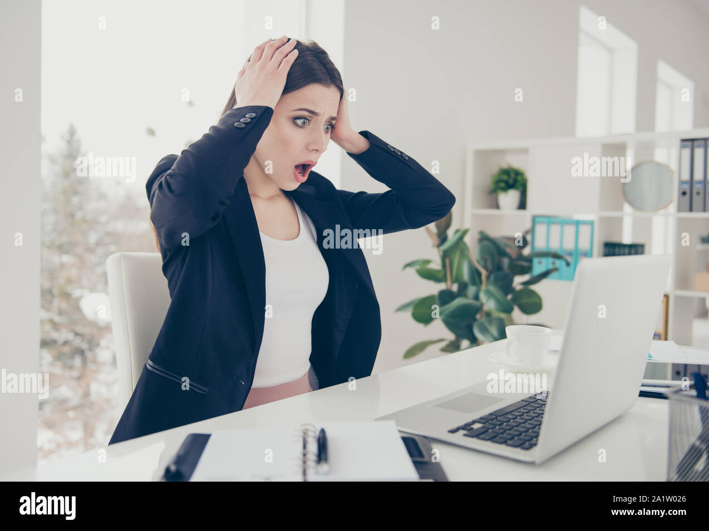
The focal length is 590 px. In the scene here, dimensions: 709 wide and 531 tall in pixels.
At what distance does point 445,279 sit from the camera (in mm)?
2618

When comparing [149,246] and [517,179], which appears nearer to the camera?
[149,246]

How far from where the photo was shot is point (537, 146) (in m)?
3.06

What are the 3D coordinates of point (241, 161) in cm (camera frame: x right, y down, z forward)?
(-23, -21, 120)

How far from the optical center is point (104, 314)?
87.5 inches

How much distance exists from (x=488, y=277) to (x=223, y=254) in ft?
5.25

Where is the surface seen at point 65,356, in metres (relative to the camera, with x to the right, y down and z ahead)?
(-1.08, 0.34, 2.19)

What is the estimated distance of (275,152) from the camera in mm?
1384

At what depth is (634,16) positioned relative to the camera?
4780mm

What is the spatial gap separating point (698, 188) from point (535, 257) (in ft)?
2.69

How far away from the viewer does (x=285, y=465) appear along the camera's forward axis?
62cm

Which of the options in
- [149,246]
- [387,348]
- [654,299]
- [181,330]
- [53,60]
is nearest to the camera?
[654,299]

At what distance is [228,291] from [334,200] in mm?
466

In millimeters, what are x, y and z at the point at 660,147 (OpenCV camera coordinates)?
(1500, -579, 2881)

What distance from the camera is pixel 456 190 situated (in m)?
3.27

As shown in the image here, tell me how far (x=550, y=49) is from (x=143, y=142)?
9.50 feet

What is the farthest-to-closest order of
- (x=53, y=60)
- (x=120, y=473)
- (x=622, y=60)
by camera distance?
(x=622, y=60)
(x=53, y=60)
(x=120, y=473)

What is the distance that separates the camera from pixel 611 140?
280 centimetres

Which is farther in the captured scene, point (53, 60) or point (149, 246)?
point (149, 246)

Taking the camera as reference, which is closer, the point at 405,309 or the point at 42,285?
the point at 42,285

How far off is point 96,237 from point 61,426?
713 mm

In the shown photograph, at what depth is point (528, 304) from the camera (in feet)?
8.13

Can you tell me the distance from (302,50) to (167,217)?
0.54 m
